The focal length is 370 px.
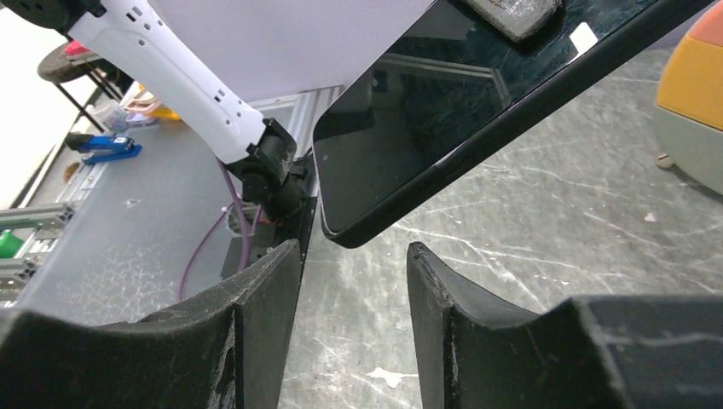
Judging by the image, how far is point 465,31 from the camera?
13.1cm

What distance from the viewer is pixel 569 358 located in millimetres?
37

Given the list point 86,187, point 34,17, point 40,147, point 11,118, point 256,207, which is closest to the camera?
point 34,17

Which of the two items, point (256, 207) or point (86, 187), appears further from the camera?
point (86, 187)

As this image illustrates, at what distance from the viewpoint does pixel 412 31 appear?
6.07 inches

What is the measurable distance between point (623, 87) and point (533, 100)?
59.8 cm

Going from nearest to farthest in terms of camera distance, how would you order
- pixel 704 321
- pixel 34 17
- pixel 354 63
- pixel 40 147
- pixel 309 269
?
pixel 704 321, pixel 34 17, pixel 309 269, pixel 354 63, pixel 40 147

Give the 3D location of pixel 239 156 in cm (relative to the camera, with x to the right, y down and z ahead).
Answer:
(-15.6, -5.6, 44.5)

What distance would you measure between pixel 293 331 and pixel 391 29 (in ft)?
1.67

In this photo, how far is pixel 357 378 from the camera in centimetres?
40.6

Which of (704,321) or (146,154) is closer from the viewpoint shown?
(704,321)

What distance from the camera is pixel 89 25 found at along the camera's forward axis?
329mm

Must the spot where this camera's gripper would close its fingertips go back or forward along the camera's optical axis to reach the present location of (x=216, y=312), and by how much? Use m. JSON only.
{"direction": "back", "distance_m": 0.073}

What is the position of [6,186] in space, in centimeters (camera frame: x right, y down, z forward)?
(-199.6, -9.2, 202.1)

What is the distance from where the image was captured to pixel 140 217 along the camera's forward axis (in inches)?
25.76

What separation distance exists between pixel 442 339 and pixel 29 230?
92.9 cm

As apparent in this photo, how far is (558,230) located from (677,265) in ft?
0.40

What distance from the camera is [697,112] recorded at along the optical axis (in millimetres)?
380

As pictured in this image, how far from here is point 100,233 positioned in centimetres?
65.6

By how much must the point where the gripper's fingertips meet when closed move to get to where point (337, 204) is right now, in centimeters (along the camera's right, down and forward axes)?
(-0.7, -1.8, 0.4)

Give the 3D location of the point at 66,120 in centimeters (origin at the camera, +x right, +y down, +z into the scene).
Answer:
(-184.4, -50.4, 223.9)

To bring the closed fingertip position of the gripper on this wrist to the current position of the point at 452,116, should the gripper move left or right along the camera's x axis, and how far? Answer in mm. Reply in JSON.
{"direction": "right", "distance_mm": 34}

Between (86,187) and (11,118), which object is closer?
(86,187)

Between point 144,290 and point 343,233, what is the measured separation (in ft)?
1.75

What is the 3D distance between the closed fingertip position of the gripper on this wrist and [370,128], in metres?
0.05

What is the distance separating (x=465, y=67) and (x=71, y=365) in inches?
4.94

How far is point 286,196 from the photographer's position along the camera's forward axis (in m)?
0.53
